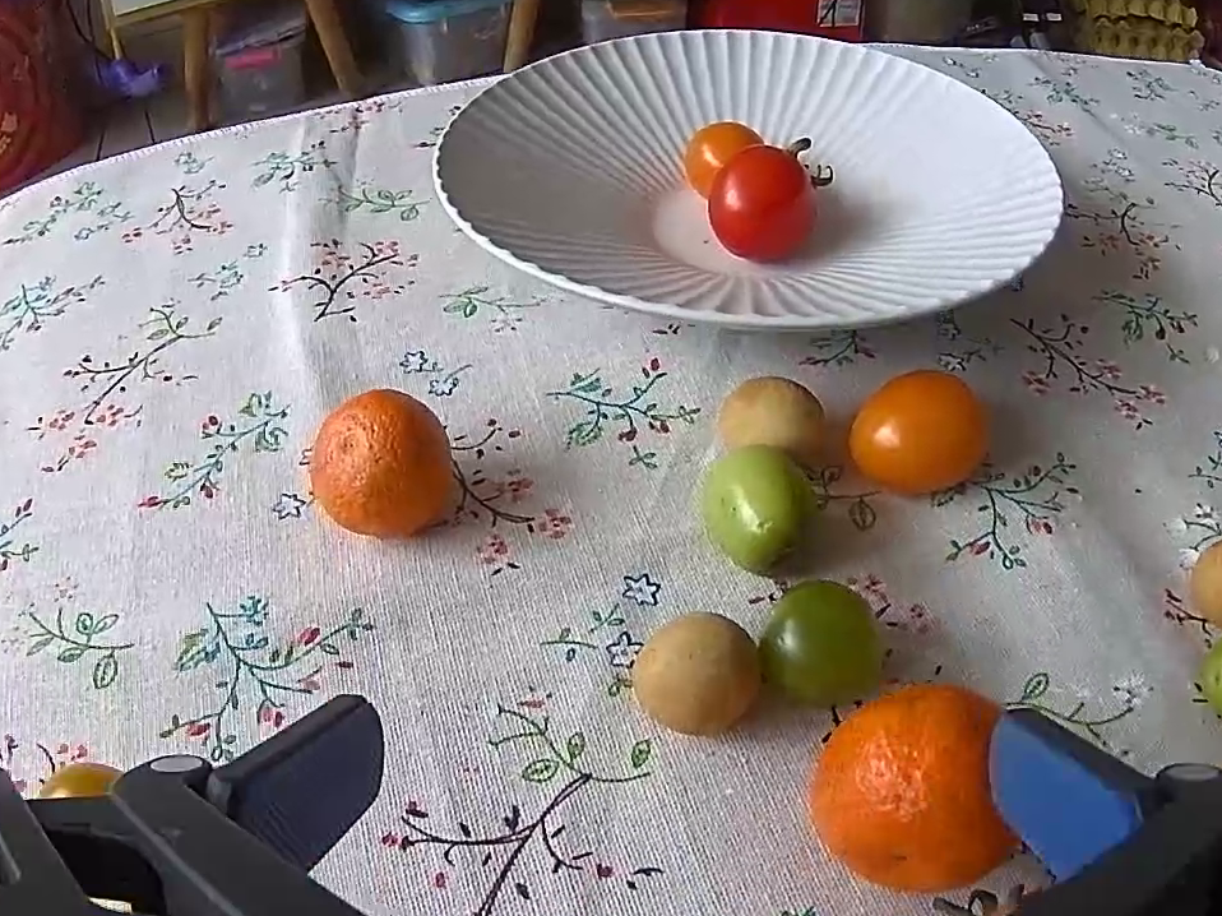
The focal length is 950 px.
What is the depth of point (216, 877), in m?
0.070
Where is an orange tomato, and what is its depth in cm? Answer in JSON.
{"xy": [917, 439], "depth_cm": 23.6}
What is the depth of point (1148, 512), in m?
0.253
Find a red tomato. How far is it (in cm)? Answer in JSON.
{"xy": [762, 197], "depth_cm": 29.1}
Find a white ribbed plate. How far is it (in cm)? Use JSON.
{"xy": [556, 162], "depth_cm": 32.3}
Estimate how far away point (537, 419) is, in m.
0.268
